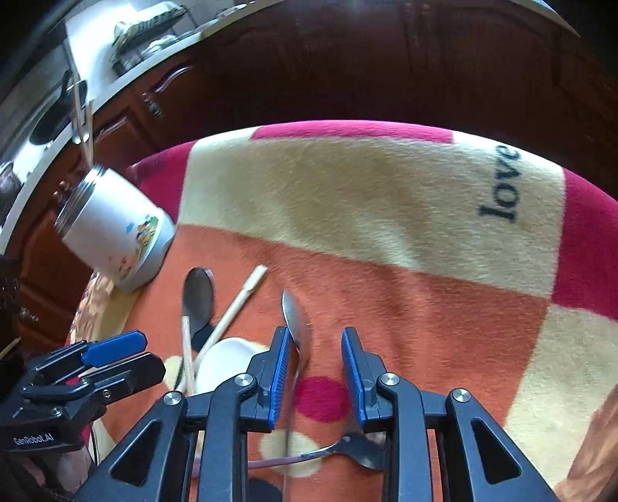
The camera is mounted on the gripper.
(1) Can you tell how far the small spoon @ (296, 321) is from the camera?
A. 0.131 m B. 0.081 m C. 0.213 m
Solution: A. 0.131 m
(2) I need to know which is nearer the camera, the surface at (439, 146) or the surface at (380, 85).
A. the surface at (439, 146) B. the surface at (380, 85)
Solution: A. the surface at (439, 146)
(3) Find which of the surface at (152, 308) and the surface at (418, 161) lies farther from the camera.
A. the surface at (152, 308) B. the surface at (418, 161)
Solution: A. the surface at (152, 308)
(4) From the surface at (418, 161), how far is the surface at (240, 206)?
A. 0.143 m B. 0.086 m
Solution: A. 0.143 m
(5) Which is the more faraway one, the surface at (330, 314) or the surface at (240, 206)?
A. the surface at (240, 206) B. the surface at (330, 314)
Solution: A. the surface at (240, 206)
